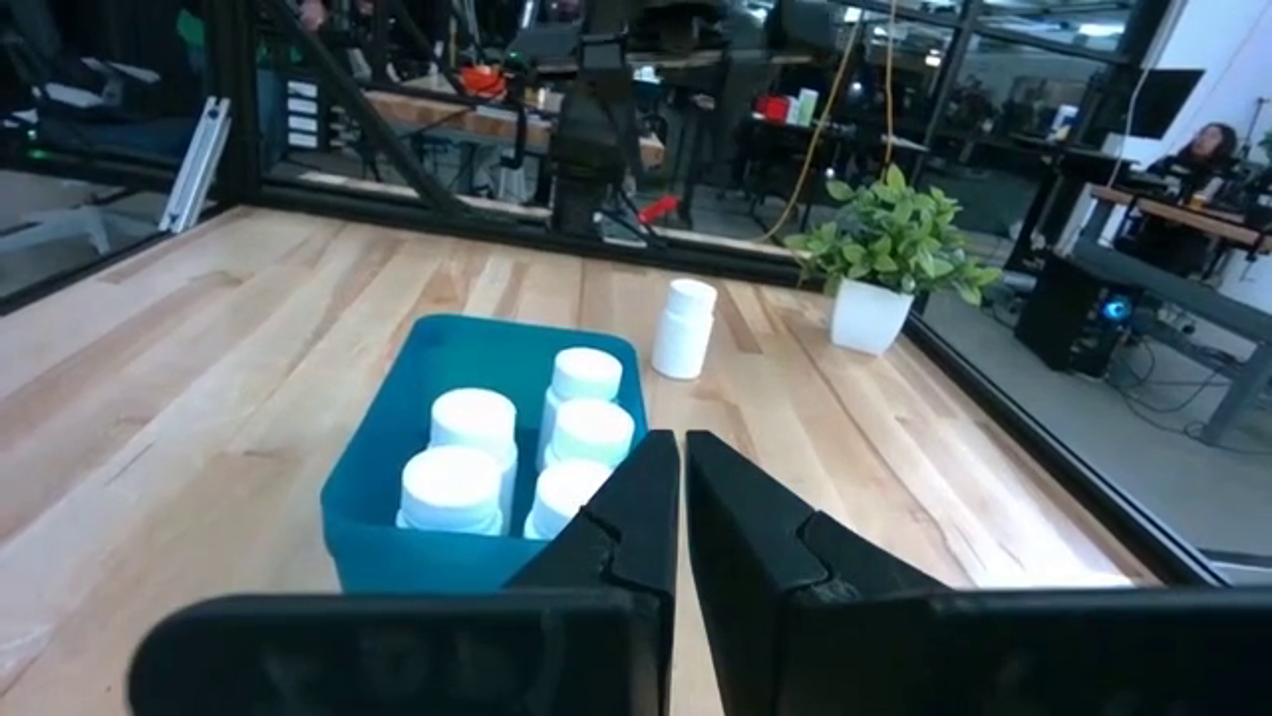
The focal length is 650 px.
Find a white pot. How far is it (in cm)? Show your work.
Position in the image: (871, 309)
Endpoints: (834, 310), (902, 327)
Apparent span = √((902 − 834)² + (327 − 310)²) = 70 px
Real span ≈ 6.2 cm
Depth = focal length × real span ÷ apparent span = 650 × 6.2 ÷ 70 = 57.6 cm
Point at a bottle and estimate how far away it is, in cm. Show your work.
Position in the image: (686, 321)
Endpoints: (673, 379), (695, 281)
Apparent span = √((695 − 673)² + (379 − 281)²) = 100 px
Real span ≈ 7.6 cm
Depth = focal length × real span ÷ apparent span = 650 × 7.6 ÷ 100 = 49.4 cm
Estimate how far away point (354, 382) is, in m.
0.413
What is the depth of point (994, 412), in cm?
53.3
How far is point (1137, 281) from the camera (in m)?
2.891
